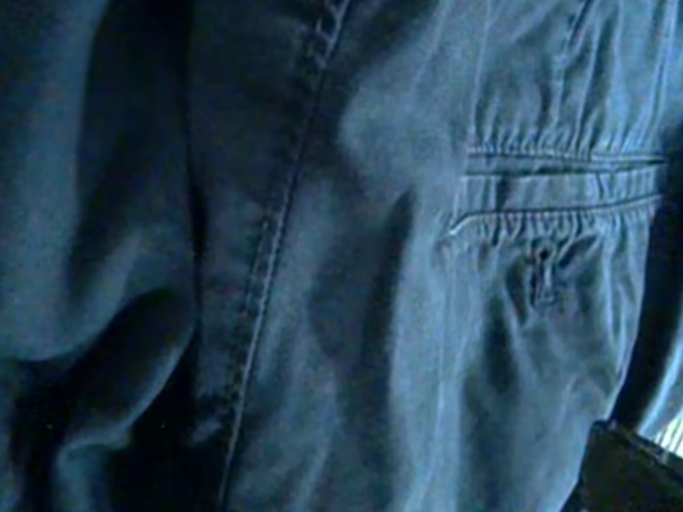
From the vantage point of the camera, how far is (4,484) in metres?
0.08

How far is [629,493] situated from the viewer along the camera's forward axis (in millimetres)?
84

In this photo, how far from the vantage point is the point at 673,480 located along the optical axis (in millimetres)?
76

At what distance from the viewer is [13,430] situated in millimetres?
82
